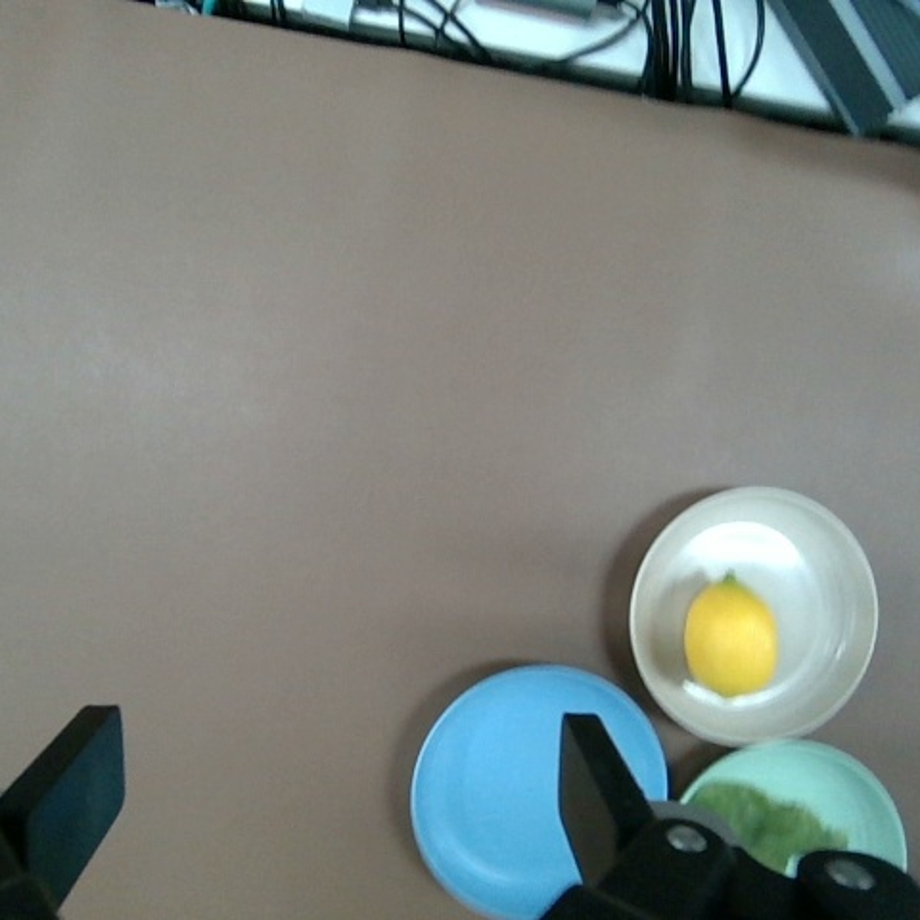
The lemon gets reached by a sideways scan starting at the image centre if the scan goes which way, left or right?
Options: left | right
right
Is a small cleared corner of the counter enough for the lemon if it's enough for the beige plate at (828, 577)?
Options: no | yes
yes
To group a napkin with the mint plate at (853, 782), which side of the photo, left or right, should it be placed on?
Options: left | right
right
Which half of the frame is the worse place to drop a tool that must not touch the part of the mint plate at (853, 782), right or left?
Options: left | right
right
